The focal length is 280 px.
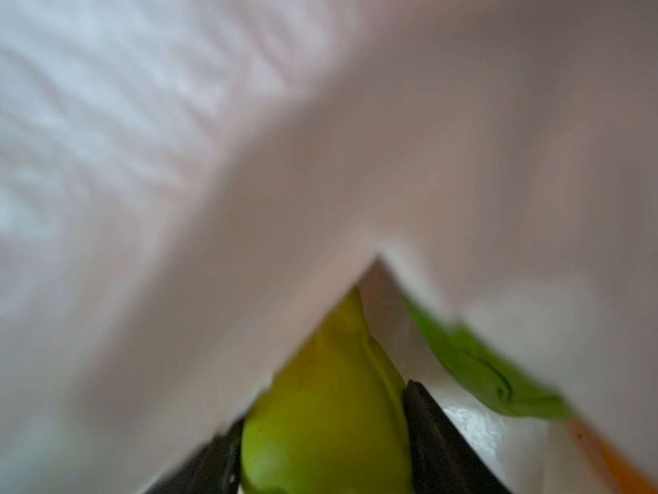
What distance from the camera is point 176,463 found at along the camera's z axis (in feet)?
0.41

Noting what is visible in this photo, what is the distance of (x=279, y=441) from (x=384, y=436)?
27 millimetres

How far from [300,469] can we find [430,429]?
34 mm

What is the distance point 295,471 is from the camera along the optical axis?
0.227 ft

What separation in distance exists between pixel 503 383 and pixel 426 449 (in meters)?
0.03

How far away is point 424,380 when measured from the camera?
0.14 m

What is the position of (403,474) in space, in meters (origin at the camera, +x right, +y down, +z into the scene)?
(0.018, 0.053, 0.070)

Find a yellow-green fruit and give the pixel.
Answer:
(327,419)

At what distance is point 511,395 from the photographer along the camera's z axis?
85mm

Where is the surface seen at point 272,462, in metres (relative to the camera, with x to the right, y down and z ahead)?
(-0.014, 0.050, 0.070)

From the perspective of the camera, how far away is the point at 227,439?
0.07 metres

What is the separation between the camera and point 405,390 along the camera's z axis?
0.09m

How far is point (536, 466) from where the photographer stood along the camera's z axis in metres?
0.11

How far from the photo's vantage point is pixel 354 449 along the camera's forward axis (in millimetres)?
71
